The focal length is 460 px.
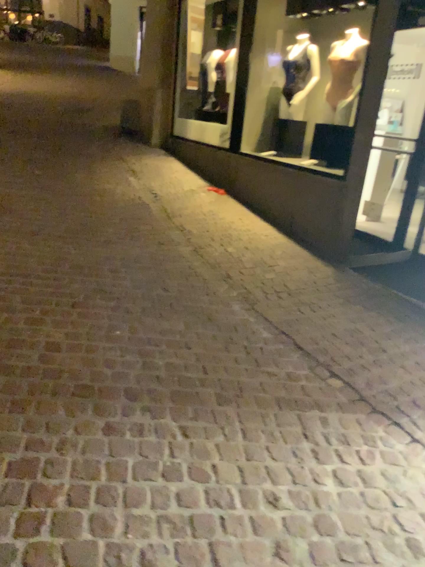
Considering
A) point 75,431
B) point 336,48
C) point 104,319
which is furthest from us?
point 336,48

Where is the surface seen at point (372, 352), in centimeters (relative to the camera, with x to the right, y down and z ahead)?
(97, 45, 282)

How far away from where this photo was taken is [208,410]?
6.84 ft

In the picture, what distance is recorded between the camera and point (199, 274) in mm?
3451

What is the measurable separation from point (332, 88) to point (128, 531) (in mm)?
4322

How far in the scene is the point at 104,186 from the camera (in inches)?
195

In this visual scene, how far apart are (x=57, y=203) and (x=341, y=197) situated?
8.29 feet

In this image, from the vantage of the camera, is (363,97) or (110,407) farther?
(363,97)

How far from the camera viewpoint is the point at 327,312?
10.5 ft

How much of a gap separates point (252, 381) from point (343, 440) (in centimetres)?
52

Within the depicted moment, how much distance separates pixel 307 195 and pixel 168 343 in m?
2.48

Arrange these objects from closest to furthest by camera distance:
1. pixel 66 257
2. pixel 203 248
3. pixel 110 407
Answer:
pixel 110 407
pixel 66 257
pixel 203 248

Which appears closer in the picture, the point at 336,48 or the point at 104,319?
the point at 104,319

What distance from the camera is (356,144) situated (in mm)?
3779

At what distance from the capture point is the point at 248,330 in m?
2.85

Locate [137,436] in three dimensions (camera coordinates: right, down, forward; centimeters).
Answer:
(-30, 63, 184)

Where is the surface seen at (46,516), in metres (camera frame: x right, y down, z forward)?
(-0.51, 0.74, 1.45)

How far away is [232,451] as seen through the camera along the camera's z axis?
188 cm

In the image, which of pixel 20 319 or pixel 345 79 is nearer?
pixel 20 319

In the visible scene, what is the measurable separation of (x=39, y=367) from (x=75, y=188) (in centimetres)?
298

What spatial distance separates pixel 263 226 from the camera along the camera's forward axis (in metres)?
4.70

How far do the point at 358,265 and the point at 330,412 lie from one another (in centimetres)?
203

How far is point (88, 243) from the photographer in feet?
11.7
